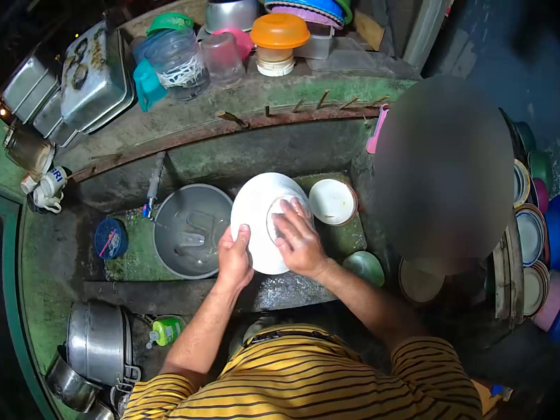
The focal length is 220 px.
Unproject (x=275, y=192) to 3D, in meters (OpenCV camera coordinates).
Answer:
(-0.009, -0.036, 0.449)

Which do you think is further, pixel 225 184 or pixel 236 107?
pixel 225 184

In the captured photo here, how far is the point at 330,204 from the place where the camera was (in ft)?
3.02

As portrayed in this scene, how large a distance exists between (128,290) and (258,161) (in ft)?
2.47

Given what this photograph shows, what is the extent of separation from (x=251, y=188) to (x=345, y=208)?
59.5cm

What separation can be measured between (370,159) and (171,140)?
0.66 meters

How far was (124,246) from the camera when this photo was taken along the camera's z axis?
0.92m

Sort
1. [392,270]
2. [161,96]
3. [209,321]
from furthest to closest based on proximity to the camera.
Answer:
1. [392,270]
2. [161,96]
3. [209,321]

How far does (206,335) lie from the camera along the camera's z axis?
0.34m

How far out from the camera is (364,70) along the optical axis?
442mm

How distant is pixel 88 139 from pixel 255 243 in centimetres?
62.1

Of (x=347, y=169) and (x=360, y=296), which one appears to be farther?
(x=347, y=169)

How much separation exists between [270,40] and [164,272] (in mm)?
996

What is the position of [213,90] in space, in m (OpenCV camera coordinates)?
(-0.158, -0.286, 0.445)

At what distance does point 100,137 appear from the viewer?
463 millimetres

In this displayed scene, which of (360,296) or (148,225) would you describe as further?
(148,225)

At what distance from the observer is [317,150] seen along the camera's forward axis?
2.596 feet

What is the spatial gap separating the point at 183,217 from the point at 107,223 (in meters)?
0.55

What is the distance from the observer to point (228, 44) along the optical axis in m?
0.35

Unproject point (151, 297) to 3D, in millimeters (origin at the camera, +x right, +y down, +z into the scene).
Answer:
(-483, 334, 666)

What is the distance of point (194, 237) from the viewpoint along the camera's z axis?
2.870ft

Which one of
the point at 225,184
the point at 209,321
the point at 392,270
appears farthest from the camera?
the point at 225,184

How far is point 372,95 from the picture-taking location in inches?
20.44
